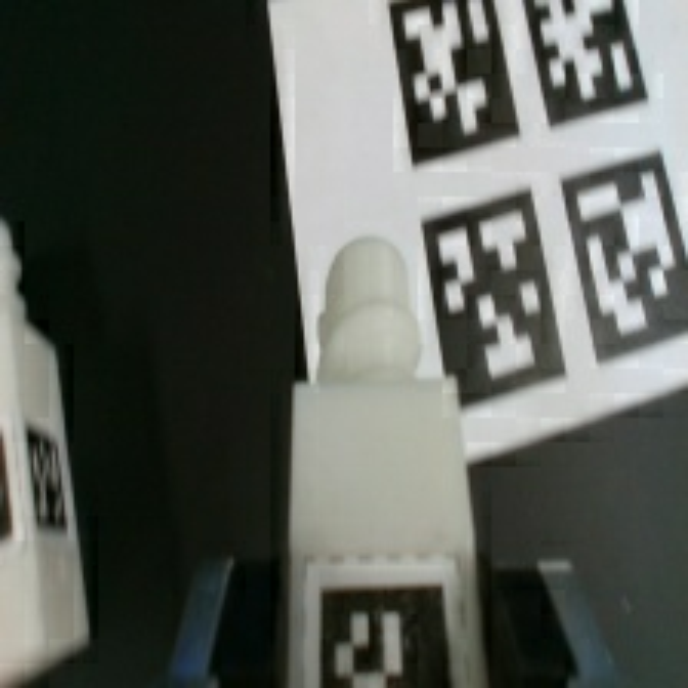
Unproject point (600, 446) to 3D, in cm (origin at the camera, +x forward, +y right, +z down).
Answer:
(18.9, 9.8, 2.4)

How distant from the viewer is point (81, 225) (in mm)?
191

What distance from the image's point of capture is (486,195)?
0.204m

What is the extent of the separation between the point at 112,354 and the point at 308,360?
74 millimetres

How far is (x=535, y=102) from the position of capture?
21.4 cm

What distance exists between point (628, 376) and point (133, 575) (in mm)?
192

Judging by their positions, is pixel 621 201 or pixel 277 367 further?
pixel 621 201

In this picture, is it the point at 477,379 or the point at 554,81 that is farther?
the point at 554,81

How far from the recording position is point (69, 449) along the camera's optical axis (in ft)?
0.580

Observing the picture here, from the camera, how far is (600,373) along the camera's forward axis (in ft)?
0.637

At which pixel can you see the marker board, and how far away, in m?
[523, 185], 0.206 m

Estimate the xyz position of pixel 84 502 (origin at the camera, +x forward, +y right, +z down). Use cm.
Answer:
(17.4, -9.4, 3.3)

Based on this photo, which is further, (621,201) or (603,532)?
(621,201)

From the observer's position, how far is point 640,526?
18.5 centimetres

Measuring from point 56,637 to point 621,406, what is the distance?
204 mm

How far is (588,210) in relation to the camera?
0.206m

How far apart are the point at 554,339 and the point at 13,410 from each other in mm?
192

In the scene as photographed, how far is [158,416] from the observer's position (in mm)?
181

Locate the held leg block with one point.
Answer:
(376,462)
